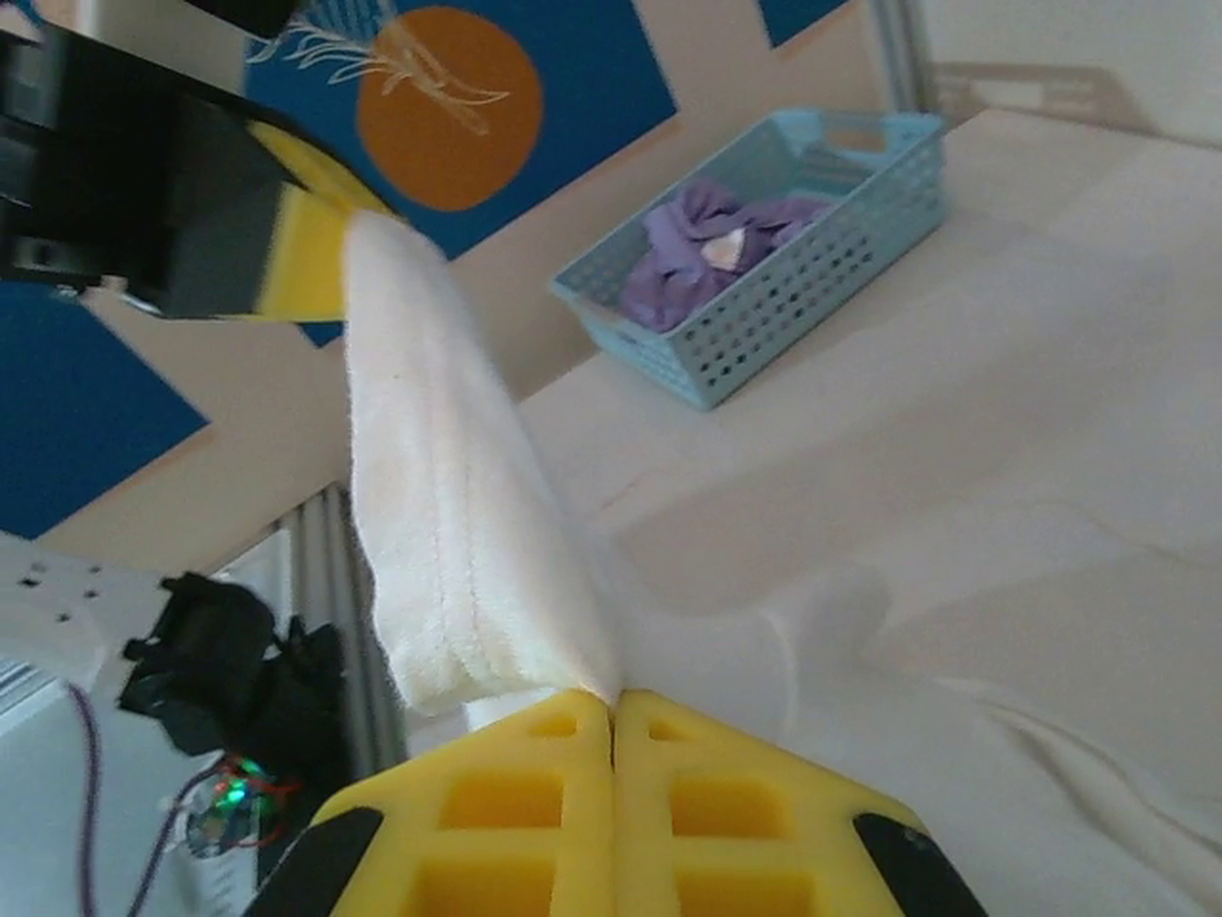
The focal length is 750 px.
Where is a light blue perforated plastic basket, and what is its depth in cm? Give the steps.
Pixel: (821, 287)
Opposite edges: (618, 356), (921, 115)
Size in pixels = √((921 - 618)² + (356 - 115)²) = 387 px
Physical size ≈ 30.4 cm
Distance from the camera = focal length · physical size / size in pixels = 750 · 30.4 / 387 = 58.9 cm
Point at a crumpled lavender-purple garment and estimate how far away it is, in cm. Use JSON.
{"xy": [716, 237], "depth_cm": 62.7}
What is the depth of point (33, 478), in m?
0.672
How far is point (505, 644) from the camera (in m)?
0.106
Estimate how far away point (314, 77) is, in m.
0.593
